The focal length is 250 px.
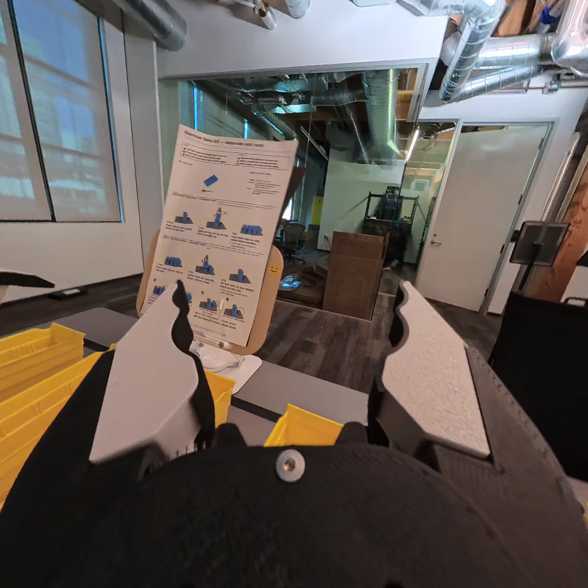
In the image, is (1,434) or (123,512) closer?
(123,512)

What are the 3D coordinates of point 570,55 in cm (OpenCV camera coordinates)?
(212.6, -183.4, 189.5)

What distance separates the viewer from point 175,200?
0.569 meters

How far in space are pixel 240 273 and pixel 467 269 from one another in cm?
400.9

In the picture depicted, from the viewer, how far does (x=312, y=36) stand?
224.0 cm

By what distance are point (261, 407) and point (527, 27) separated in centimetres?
422.5

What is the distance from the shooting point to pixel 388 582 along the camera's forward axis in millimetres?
37

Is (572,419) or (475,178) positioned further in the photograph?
(475,178)

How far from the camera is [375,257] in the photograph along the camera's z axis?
2.636m

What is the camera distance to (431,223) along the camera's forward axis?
346.4 centimetres

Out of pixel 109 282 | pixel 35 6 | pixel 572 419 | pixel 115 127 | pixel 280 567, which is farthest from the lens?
pixel 109 282

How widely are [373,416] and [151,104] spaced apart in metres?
3.866

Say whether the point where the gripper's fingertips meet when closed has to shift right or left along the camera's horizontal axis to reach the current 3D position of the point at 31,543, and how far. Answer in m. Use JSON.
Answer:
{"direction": "left", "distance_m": 0.045}

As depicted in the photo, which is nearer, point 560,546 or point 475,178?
point 560,546

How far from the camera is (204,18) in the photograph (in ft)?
8.228

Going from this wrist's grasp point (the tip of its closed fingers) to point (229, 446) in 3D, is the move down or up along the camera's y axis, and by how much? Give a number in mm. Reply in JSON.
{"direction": "down", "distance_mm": 47}

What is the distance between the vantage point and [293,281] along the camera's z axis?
143.01 inches

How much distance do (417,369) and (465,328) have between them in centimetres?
355.9

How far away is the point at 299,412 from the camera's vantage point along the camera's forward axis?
40.3 centimetres

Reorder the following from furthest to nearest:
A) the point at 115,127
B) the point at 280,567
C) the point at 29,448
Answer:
1. the point at 115,127
2. the point at 29,448
3. the point at 280,567

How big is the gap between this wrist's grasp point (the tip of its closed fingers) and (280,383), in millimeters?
518

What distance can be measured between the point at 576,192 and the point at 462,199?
1.466 meters

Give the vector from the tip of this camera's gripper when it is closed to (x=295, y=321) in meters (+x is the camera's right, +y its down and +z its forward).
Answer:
(0.016, 0.311, 2.502)

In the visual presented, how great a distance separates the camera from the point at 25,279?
28.9 cm

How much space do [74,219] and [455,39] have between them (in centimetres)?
419.1

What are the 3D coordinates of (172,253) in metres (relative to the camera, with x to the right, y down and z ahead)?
(-0.277, -0.093, 0.564)

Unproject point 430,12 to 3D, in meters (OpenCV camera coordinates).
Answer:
(1.016, -2.092, 1.832)
